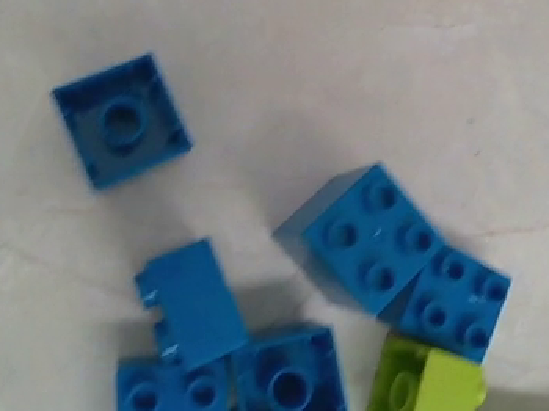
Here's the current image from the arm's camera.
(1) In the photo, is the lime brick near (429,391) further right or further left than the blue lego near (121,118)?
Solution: right
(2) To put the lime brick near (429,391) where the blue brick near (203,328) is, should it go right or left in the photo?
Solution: left
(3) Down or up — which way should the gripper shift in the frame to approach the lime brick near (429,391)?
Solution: down
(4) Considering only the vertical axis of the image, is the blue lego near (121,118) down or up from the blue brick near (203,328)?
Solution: up
